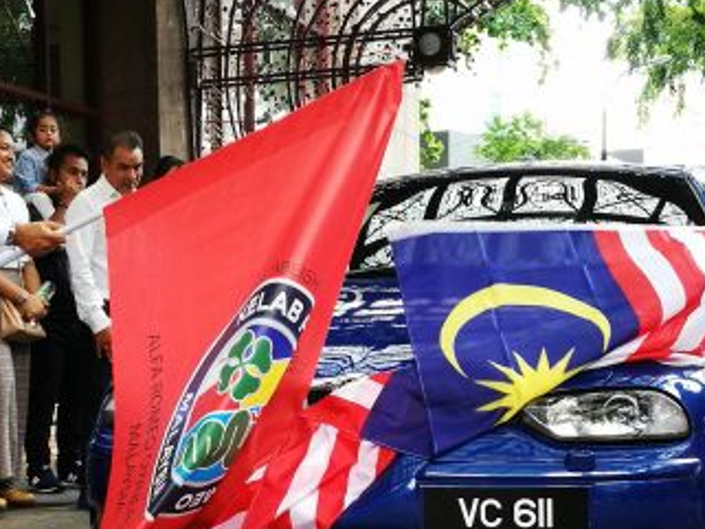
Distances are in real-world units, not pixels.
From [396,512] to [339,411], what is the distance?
0.32 metres

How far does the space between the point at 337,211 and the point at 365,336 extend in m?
0.51

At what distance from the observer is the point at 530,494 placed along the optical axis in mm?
3671

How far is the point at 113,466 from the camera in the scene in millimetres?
3768

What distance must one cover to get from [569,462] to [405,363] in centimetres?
56

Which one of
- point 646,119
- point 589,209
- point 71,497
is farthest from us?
point 646,119

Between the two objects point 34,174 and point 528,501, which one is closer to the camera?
point 528,501

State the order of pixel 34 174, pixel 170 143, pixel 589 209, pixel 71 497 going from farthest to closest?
pixel 170 143 → pixel 34 174 → pixel 71 497 → pixel 589 209

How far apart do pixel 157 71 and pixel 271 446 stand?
534 inches

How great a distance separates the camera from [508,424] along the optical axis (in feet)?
12.6

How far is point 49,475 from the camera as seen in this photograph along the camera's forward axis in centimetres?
752

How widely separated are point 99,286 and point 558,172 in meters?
2.79

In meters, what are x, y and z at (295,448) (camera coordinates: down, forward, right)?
(0.51, 3.81, -0.16)

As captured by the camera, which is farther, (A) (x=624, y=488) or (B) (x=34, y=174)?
(B) (x=34, y=174)

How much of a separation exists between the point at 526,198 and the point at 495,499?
1.88 m

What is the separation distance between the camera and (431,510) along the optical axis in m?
3.72

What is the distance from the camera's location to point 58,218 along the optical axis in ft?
25.1

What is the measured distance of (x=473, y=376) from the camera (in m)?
3.85

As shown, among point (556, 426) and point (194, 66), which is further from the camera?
point (194, 66)

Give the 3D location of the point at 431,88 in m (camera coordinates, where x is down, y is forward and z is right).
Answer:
(-5.35, 42.44, 2.38)

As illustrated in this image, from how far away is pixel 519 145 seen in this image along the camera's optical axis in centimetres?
6661

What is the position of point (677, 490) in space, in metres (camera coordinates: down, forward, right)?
(0.59, 3.66, 0.84)

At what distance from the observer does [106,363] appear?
7.47 m
